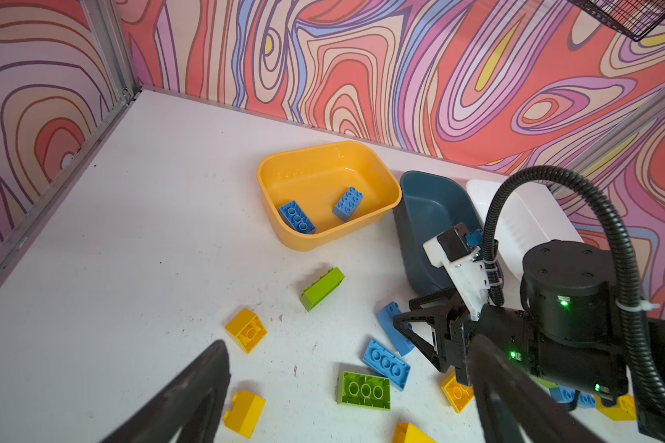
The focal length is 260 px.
**Question:** In which direction and by how much should the end effector translate sideways to align with the blue lego located at 380,359, in millimeters? Tell me briefly.
**Answer:** For the blue lego located at 380,359: 50 mm right.

**Question:** Estimate the vertical offset, in the tool frame, from the end-effector axis to the yellow lego located at 241,418. I need it in millimeters. Tell me briefly.
**Answer:** Shift 208 mm down to line up.

**Question:** How much left-right adjustment before the fingers are lined up with the yellow lego located at 241,418, in millimeters? Tell me briefly.
**Answer:** 106 mm left or so.

**Question:** Which way, and how far, should the hand shift sideways to be centered on the green brick located at 362,389, in millimeters? Tell me briefly.
**Answer:** Something like 23 mm right.

**Question:** What's the spacing between the jaw tips and the blue brick located at 352,197, in millimeters? Tell me briefly.
**Answer:** 405 mm.

**Question:** Along the gripper's pointing direction, how far is the fingertip plane from the green brick located at 362,389, in millimeters? Tell me briefly.
**Answer:** Approximately 132 mm.

**Question:** Along the gripper's own up/down axis, how far is the green brick located at 362,389 from the gripper's pointing line, in millimeters? Tell me briefly.
**Answer:** Jog 246 mm down.

